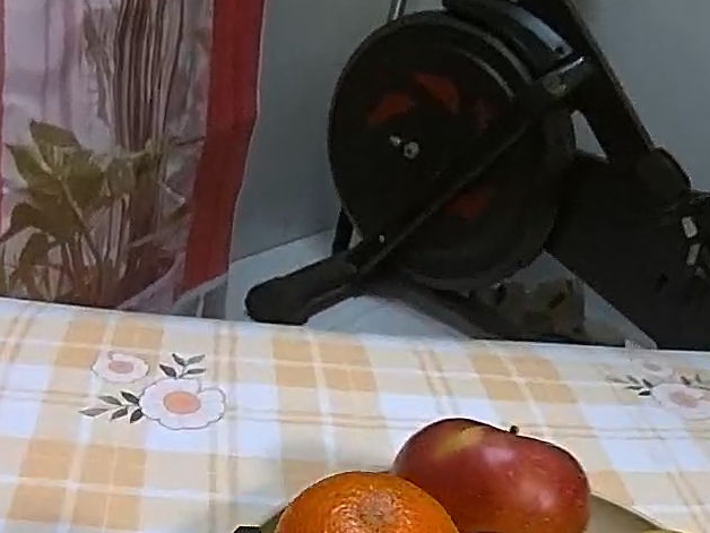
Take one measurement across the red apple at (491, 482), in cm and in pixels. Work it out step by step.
Real size ≈ 6.6 cm
Endpoints: (396, 459), (588, 506)
Size in pixels = √((588 - 396)² + (506 - 459)²) = 198 px
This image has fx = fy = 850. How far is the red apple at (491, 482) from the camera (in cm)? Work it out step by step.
Distance = focal length × real size / size in pixels = 850 × 6.6 / 198 = 28.3 cm
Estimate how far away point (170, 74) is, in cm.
84.2
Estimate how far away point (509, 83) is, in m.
1.228
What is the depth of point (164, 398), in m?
0.370
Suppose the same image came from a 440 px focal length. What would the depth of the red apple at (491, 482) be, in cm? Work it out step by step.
Distance = focal length × real size / size in pixels = 440 × 6.6 / 198 = 14.7 cm
